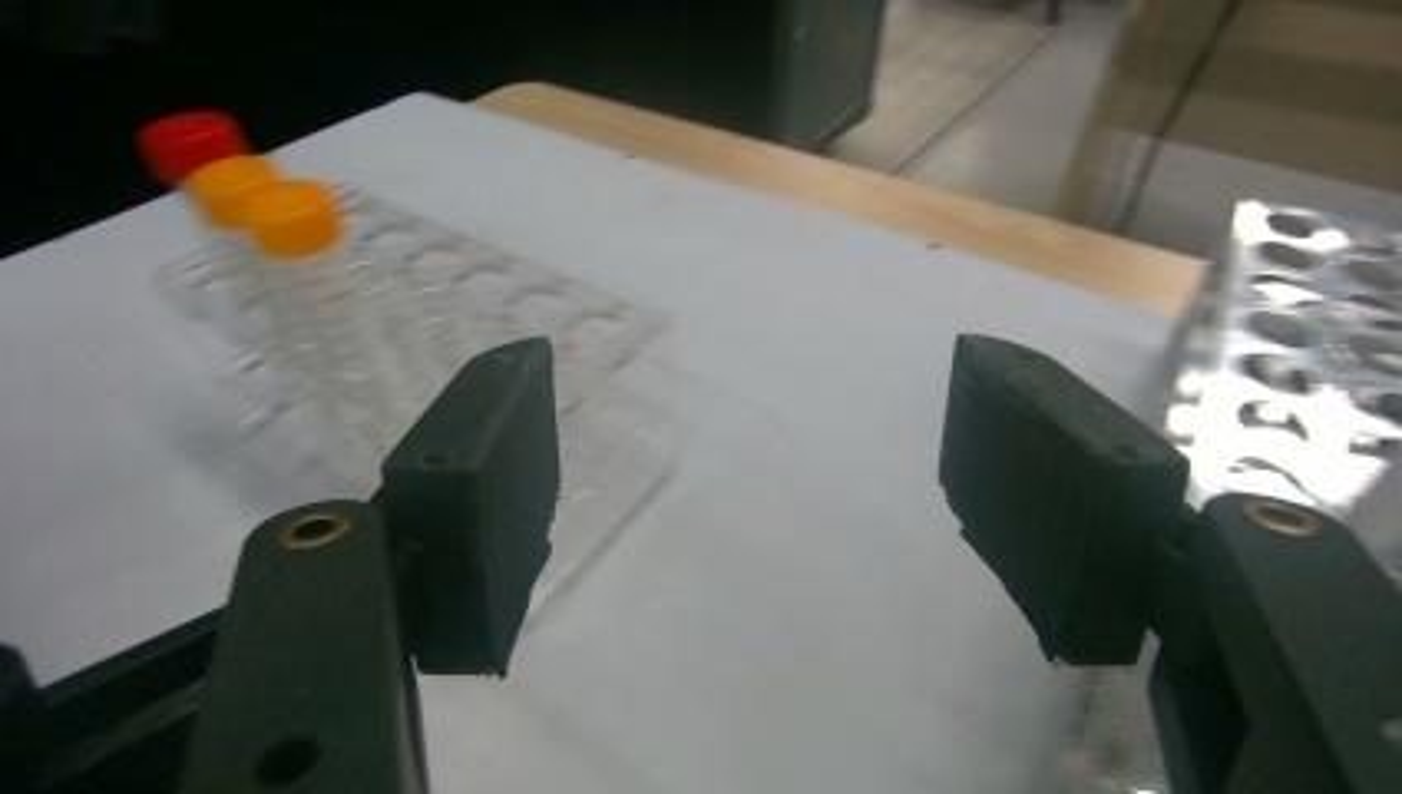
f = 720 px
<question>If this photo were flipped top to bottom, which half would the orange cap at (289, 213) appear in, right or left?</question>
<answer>Left</answer>
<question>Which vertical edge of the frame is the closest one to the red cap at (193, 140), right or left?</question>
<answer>Left</answer>
